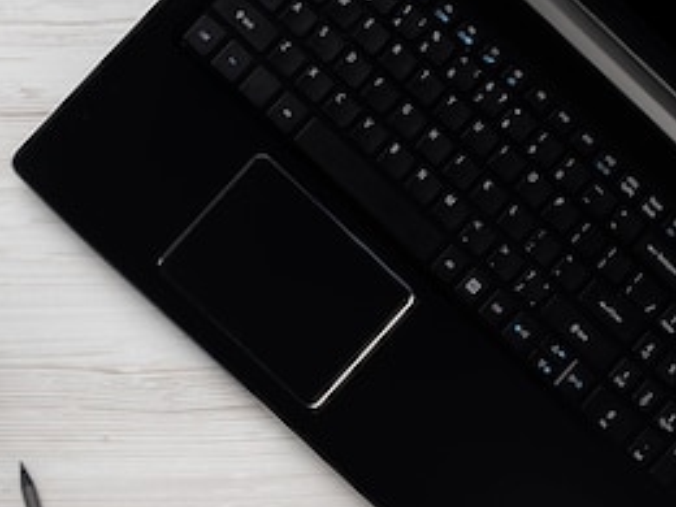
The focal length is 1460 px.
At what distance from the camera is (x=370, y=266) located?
32.1 inches

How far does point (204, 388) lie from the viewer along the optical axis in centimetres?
81

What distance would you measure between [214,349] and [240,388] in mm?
28

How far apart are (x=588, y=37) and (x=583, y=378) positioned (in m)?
0.19

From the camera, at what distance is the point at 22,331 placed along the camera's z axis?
79 cm

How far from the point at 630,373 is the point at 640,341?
0.06 ft

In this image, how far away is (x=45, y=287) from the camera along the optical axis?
31.4 inches

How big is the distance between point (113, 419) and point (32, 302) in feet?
0.26

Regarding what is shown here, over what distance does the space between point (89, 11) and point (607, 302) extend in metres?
0.33

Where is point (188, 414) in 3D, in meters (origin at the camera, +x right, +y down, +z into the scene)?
(-0.08, 0.09, 0.81)

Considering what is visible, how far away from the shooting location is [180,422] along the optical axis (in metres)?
0.80

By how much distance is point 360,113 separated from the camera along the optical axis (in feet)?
2.69

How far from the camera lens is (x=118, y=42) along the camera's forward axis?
816mm

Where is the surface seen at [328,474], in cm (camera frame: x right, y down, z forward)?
(-1, 12, 81)

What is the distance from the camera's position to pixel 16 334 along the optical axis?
0.79 meters

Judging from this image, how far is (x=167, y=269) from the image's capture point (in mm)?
799

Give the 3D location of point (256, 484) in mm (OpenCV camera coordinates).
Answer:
(-45, 129, 808)

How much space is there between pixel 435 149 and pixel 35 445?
276mm
